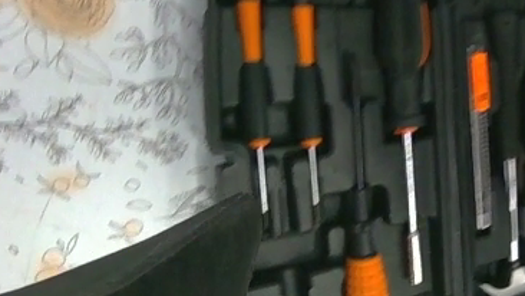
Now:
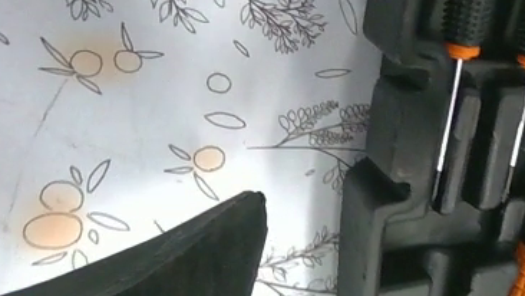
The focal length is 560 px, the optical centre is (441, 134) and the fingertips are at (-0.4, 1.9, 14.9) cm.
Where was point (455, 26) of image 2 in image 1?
[248, 131]
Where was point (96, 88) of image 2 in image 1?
[67, 197]
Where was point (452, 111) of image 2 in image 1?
[264, 177]
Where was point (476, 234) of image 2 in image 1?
[314, 254]
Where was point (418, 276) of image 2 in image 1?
[269, 281]
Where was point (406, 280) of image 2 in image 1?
[261, 284]
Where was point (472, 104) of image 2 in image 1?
[273, 171]
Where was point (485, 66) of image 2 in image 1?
[281, 150]
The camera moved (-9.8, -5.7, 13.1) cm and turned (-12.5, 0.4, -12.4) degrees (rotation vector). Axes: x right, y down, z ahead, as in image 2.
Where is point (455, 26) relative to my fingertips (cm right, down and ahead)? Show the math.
Match in image 1: (248, 131)
Lens distortion: small
Without the rotation = (248, 131) rotated by (12.5, -0.4, 12.4) degrees = (256, -37)
Disparity in x = 256 − 455 = -199 px
Pixels from centre = 256 − 441 = -185 px
Depth = (focal length × move right − pixels from centre × move ahead) / disparity = (560 × (-9.8) − (-185) × 13.1) / (-199) = (-5488 − (-2423.5)) / (-199) = -3064.5 / (-199) = 15.4 cm
Right of the camera = (x − centre x) × depth / focal length = (455 − 441) × 15.4 / 560 = 0.4 cm
Down from the camera = (y − centre y) × depth / focal length = (26 − 134) × 15.4 / 560 = -3.0 cm
From the fingertips = (right, down, depth) − fingertips = (0.4, -3.0, 15.4) − (-0.4, 1.9, 14.9) = (0.8, -4.9, 0.5) cm
Between the fingers? no
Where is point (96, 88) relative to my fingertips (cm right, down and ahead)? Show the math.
Match in image 1: (67, 197)
Lens distortion: small
Without the rotation = (67, 197) rotated by (12.5, -0.4, 12.4) degrees = (64, -9)
Disparity in y = -9 − 88 = -97 px
Pixels from centre = -9 − 134 = -143 px
Depth = (focal length × move down − pixels from centre × move ahead) / disparity = (560 × (-5.7) − (-143) × 13.1) / (-97) = (-3192 − (-1873.3)) / (-97) = -1318.7 / (-97) = 13.6 cm
Right of the camera = (x − centre x) × depth / focal length = (96 − 441) × 13.6 / 560 = -8.4 cm
Down from the camera = (y − centre y) × depth / focal length = (88 − 134) × 13.6 / 560 = -1.1 cm
From the fingertips = (right, down, depth) − fingertips = (-8.4, -1.1, 13.6) − (-0.4, 1.9, 14.9) = (-8.0, -3.0, -1.3) cm
Between the fingers? no
